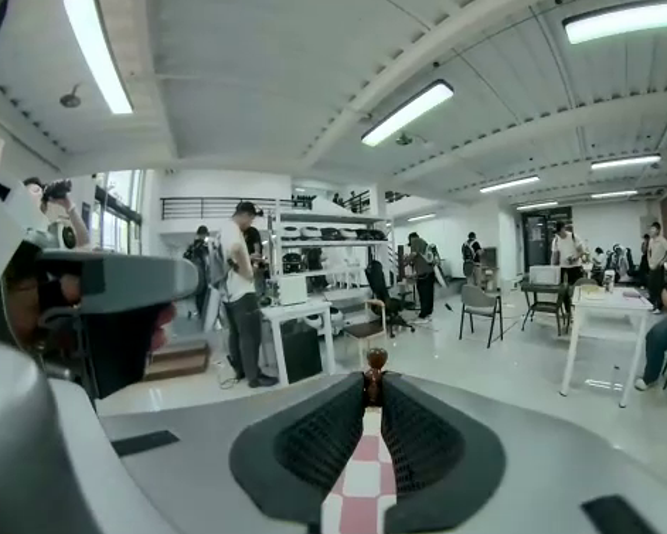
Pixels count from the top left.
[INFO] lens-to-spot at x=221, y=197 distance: 23 feet.
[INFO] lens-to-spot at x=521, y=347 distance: 6 feet.
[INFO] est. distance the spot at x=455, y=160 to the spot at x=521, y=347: 10 feet.
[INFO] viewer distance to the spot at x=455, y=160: 10 feet.
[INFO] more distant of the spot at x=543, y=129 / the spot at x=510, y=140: The spot at x=510, y=140.
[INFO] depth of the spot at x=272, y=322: 6 feet.
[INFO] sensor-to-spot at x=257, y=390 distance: 6 feet.
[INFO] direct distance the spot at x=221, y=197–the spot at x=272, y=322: 23 feet.
